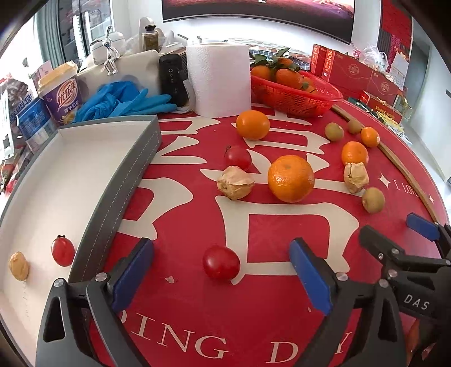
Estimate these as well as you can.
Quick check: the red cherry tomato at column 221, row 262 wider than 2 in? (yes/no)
no
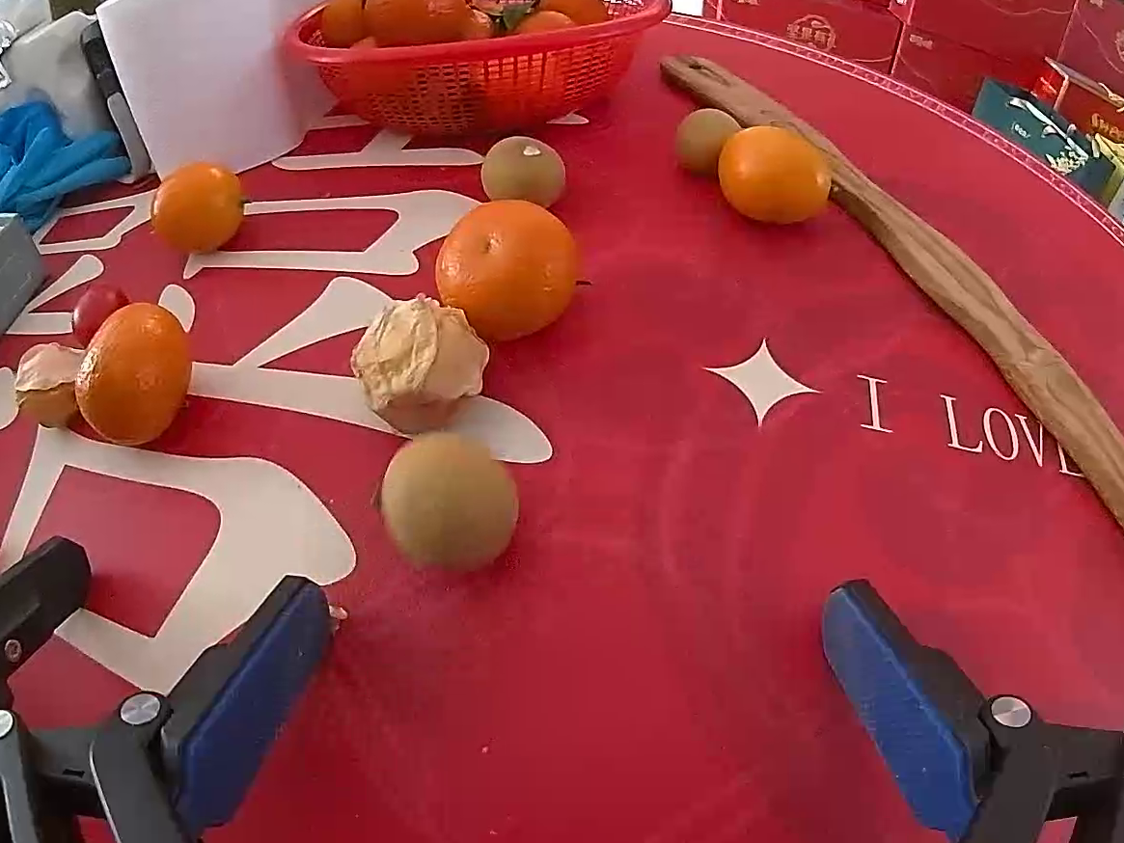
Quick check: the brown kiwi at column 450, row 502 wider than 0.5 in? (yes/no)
yes
